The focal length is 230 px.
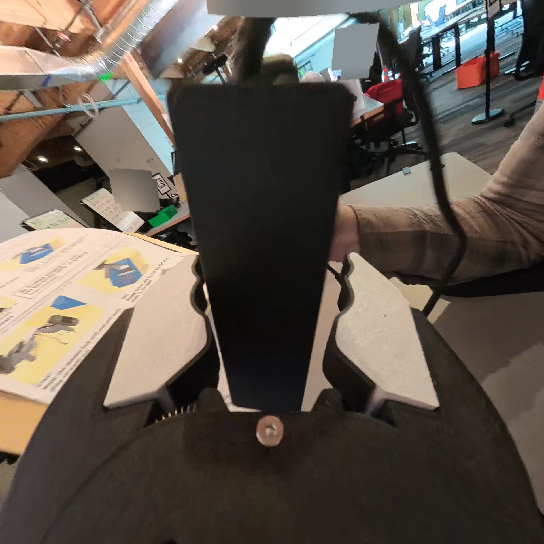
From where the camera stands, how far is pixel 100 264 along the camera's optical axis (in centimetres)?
37.3

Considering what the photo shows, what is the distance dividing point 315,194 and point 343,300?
0.05 m

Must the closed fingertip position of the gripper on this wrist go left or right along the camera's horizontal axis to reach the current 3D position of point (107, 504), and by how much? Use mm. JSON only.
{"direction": "left", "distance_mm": 29}

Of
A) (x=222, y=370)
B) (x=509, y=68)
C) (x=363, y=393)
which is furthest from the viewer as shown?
(x=509, y=68)

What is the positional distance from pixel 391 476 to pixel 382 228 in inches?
10.67

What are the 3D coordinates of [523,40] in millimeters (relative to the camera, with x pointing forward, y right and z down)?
(1794, 1976, -1820)

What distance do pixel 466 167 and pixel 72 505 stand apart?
83.6 cm

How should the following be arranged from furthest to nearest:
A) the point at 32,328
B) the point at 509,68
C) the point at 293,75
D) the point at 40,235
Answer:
the point at 509,68 > the point at 40,235 > the point at 32,328 > the point at 293,75

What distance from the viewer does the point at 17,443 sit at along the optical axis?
207 mm

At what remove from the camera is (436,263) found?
0.949 ft

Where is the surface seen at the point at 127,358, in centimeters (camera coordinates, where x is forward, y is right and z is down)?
(6.8, -4.3, 2.6)

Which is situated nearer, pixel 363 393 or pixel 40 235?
pixel 363 393

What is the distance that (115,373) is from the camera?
6.4cm

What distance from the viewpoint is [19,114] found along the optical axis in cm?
345.9

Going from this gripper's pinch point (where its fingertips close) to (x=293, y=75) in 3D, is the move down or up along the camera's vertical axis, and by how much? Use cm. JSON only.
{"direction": "up", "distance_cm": 13.7}

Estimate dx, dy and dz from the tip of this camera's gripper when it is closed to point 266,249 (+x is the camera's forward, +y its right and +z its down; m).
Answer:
(-0.061, -0.003, 0.003)

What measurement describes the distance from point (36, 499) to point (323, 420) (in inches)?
2.24

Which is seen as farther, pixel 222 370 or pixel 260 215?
pixel 222 370

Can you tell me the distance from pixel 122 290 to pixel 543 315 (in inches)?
22.60

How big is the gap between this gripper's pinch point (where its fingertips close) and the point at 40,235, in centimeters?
55.0

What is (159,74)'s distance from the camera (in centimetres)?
379.0

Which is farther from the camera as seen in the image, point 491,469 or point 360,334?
point 360,334

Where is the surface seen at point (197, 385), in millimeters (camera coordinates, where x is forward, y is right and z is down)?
(69, -23, 34)

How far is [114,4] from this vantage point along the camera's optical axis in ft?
10.31

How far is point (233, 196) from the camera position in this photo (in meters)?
0.07

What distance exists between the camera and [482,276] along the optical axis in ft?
1.09

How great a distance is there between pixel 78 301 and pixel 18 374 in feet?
0.33
